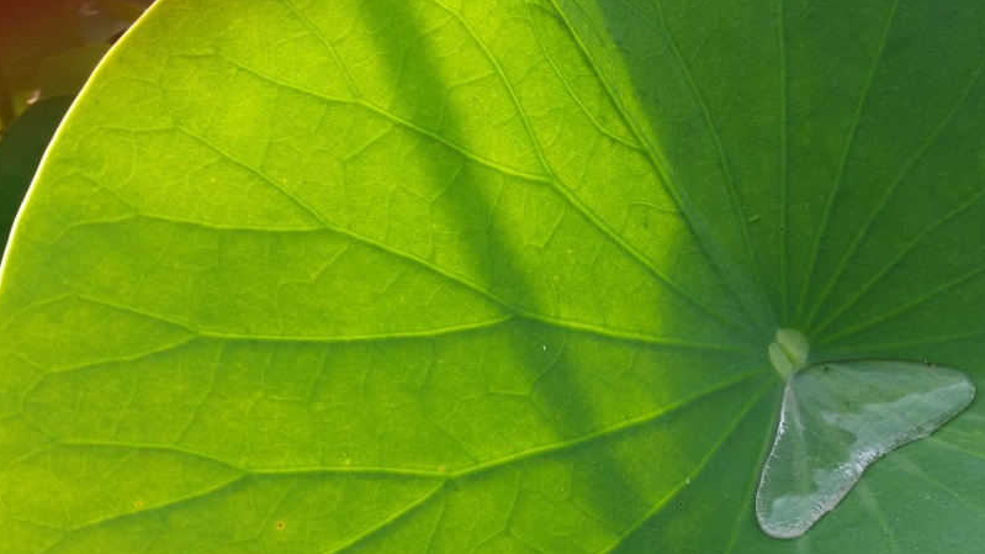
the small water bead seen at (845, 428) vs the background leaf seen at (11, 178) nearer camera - the small water bead
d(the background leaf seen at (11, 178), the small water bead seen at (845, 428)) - 10.3 in
